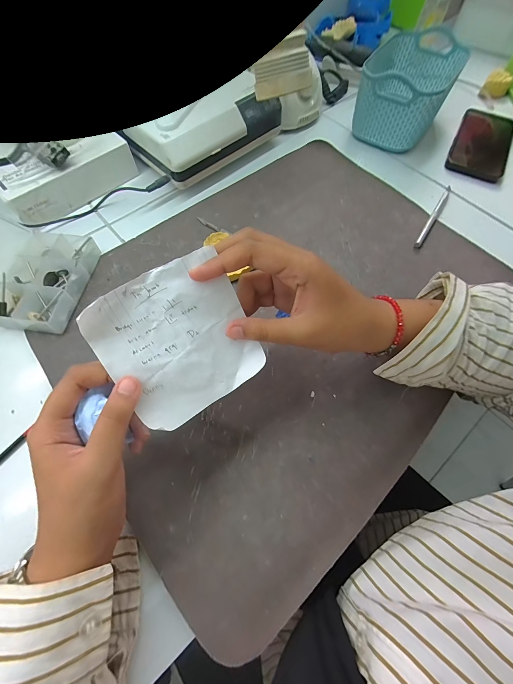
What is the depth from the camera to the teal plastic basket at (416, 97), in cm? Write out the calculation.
Opposite edges: (440, 26), (371, 146)
True size across the line of sight ≈ 21.0 cm
Apparent size = √((440 − 371)² + (146 − 26)²) = 138 px
Focal length ≈ 280 px
Distance from the camera = focal length × true size / apparent size = 280 × 21.0 / 138 = 42.6 cm
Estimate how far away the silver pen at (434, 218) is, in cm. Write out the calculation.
Opposite edges: (450, 187), (416, 249)
True size across the line of sight ≈ 9.5 cm
Apparent size = √((450 − 416)² + (249 − 187)²) = 71 px
Distance from the camera = focal length × true size / apparent size = 280 × 9.5 / 71 = 37.5 cm
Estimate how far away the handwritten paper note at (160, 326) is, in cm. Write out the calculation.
Opposite edges: (110, 377), (236, 294)
True size across the line of sight ≈ 10.6 cm
Apparent size = √((236 − 110)² + (377 − 294)²) = 151 px
Distance from the camera = focal length × true size / apparent size = 280 × 10.6 / 151 = 19.7 cm
